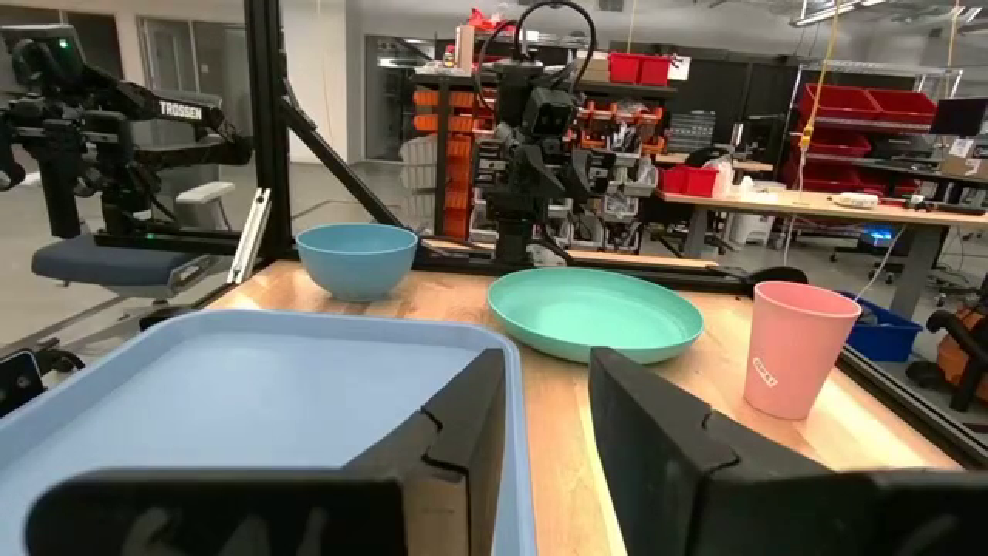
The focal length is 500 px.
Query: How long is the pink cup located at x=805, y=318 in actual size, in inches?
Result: About 4.8 in.
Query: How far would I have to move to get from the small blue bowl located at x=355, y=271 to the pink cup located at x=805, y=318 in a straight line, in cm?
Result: About 45.1 cm.
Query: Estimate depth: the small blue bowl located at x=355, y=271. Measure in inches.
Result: About 22.8 in.
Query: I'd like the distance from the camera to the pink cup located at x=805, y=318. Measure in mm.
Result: About 401 mm.
